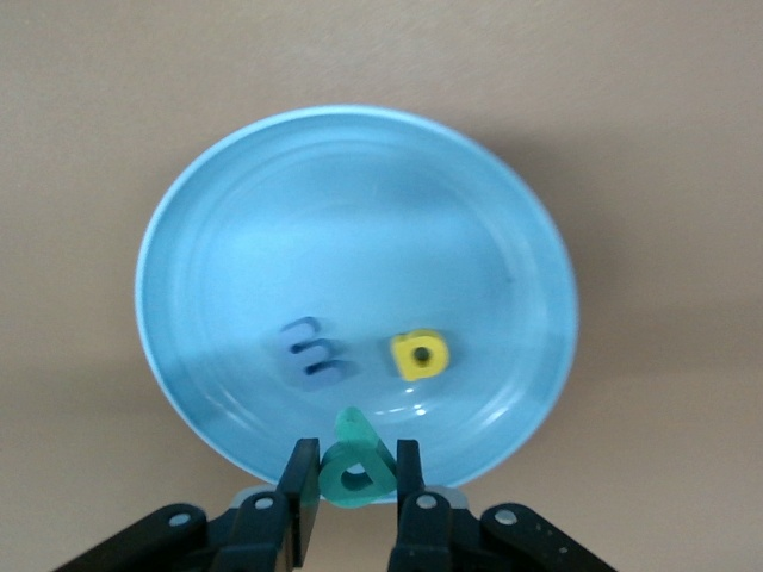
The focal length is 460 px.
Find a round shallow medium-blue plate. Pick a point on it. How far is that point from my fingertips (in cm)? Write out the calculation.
Where the fingertips would meet: at (356, 465), depth ≈ 16.4 cm
Round shallow medium-blue plate: at (361, 219), depth ≈ 20.7 cm
Forward = object depth − fingertip depth = 20.7 − 16.4 = 4.3 cm
Right of the fingertips ≈ 0.0 cm
Down from the fingertips ≈ -9.4 cm
Distance = √(forward² + right² + down²) = √(4.3² + 0.0² + (-9.4)²) = 10.3 cm
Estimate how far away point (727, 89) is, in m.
0.187
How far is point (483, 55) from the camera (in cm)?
18.6
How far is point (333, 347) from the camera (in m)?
0.230
